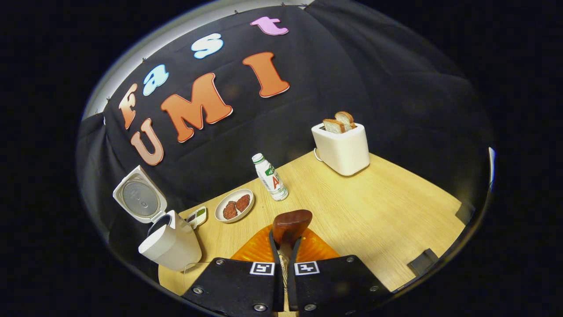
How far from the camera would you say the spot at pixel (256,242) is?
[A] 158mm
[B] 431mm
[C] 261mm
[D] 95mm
D
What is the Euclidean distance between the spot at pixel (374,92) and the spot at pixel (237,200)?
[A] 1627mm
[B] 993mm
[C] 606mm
B
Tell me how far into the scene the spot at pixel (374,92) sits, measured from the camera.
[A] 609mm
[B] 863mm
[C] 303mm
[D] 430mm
A
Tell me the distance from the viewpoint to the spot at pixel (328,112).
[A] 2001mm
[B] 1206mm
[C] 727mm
C
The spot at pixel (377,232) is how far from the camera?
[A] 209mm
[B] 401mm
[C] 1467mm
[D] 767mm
A
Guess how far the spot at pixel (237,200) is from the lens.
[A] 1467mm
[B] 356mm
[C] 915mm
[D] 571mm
D
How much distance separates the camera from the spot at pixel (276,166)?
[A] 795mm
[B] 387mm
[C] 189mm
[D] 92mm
A
